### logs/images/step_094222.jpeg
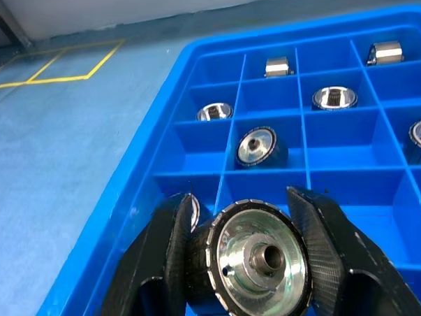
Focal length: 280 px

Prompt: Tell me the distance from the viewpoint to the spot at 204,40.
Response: 0.302 m.

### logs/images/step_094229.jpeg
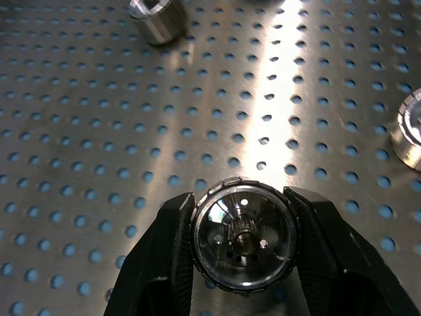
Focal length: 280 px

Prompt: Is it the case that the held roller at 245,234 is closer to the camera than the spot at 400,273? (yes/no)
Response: Yes.

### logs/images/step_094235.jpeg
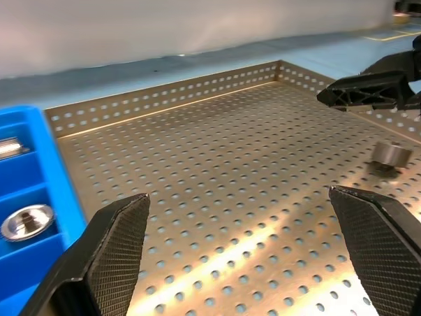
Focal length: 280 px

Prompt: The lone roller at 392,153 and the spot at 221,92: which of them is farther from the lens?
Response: The spot at 221,92.

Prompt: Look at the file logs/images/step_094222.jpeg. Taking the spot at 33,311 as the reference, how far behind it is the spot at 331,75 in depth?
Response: 0.051 m.

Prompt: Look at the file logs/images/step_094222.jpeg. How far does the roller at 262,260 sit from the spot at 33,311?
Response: 0.186 m.

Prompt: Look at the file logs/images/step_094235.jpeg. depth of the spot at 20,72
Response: 0.542 m.

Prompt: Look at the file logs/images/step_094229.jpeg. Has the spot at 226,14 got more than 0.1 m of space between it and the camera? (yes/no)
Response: Yes.

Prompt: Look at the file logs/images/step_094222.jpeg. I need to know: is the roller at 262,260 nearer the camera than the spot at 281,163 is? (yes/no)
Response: Yes.

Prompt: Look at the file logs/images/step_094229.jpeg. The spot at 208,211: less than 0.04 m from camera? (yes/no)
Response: No.

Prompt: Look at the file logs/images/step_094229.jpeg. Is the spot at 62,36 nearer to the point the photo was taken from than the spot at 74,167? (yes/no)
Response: No.

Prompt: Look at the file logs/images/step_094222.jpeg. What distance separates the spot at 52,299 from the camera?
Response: 0.117 m.

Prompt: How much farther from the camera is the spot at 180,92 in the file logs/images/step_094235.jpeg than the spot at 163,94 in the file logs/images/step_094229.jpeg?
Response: 0.251 m.

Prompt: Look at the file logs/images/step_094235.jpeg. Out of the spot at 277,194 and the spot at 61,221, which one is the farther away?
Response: The spot at 277,194.

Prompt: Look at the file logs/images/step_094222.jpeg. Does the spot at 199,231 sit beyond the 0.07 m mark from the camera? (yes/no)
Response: Yes.

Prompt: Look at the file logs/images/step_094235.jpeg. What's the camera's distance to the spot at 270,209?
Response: 0.255 m.

